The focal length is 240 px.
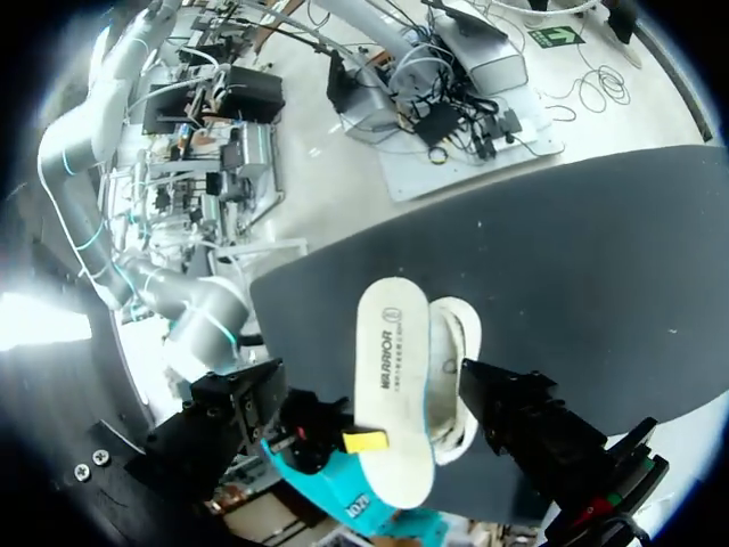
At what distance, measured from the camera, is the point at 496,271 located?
0.827ft

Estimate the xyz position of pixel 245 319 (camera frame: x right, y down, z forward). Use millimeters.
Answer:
(-205, 63, 353)

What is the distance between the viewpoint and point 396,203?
1104mm

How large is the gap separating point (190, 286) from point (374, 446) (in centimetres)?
36.7

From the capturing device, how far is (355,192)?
1256mm

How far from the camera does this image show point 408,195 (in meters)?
1.011

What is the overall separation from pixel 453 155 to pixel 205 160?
1.871 meters

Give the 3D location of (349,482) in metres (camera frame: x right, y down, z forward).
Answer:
(-0.043, 0.395, 0.348)

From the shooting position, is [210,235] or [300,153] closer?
[300,153]

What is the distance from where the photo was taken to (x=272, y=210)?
1.824 metres

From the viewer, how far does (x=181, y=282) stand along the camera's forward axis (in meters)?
0.330

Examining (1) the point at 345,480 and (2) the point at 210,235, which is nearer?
(1) the point at 345,480

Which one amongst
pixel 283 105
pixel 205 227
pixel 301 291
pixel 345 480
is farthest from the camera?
pixel 205 227

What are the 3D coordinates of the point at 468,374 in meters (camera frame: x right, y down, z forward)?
(0.042, 0.040, 0.093)

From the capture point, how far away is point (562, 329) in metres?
0.208

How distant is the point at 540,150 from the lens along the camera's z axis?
0.609 m

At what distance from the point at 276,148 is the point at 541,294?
2.067m

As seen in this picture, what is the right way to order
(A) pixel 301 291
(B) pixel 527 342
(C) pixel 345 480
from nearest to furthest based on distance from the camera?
(B) pixel 527 342
(C) pixel 345 480
(A) pixel 301 291

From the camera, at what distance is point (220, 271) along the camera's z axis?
3.787ft

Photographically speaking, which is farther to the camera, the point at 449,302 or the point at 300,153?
the point at 300,153

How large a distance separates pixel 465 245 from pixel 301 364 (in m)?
0.489

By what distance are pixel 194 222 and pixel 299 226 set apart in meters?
2.125

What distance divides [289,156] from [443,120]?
48.70 inches
